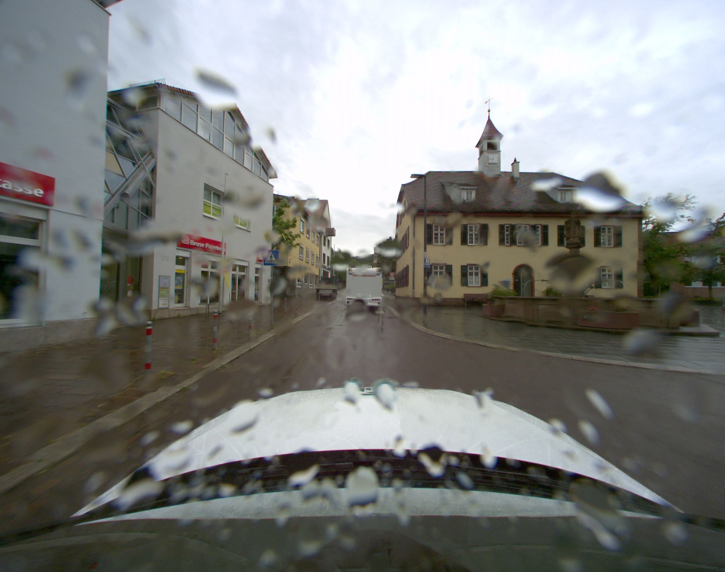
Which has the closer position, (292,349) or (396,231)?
(292,349)

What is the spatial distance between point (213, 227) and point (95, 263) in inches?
287

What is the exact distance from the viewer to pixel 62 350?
647 centimetres

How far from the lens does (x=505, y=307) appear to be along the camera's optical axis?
12.4 meters

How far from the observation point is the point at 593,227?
20.3 m

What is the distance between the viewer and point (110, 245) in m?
7.35

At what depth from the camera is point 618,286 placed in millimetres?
20054

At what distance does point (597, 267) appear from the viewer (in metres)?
20.1

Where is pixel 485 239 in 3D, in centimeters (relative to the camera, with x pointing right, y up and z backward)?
(882, 336, -2033)

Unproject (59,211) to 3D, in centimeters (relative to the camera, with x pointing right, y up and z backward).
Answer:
(-736, 174, -648)

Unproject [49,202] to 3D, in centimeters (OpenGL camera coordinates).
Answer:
(-736, 186, -628)

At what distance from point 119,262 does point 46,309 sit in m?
4.79

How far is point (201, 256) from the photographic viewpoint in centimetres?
1327

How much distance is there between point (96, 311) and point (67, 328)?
26.0 inches

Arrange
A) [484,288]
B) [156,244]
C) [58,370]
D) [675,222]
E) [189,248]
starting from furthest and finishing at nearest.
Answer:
[675,222] → [484,288] → [189,248] → [156,244] → [58,370]

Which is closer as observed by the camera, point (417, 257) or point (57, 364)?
point (57, 364)

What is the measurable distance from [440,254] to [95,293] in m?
18.6

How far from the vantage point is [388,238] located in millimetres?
38538

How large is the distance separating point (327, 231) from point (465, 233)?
31.8 m

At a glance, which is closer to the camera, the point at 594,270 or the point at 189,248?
the point at 189,248

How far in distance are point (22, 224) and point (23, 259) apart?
780 millimetres

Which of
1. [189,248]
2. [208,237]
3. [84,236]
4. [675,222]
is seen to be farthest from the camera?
[675,222]

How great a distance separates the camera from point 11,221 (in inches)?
235
